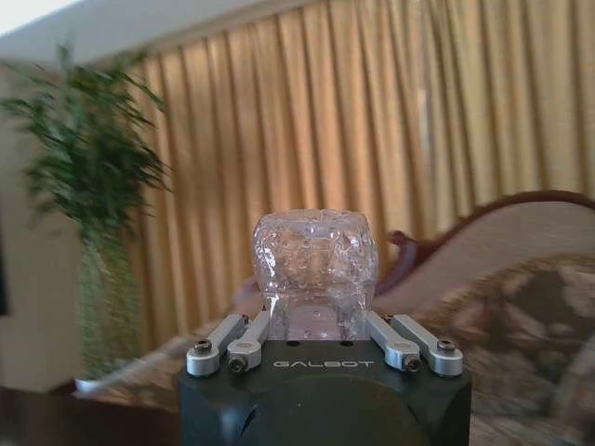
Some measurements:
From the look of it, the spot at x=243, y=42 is 2.4 m from the camera.
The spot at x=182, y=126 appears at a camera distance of 2.6 m.
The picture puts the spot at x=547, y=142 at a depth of 1.8 m.
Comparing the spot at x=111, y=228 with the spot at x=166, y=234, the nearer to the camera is the spot at x=111, y=228.
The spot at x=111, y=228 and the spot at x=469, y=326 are 1.8 m apart.
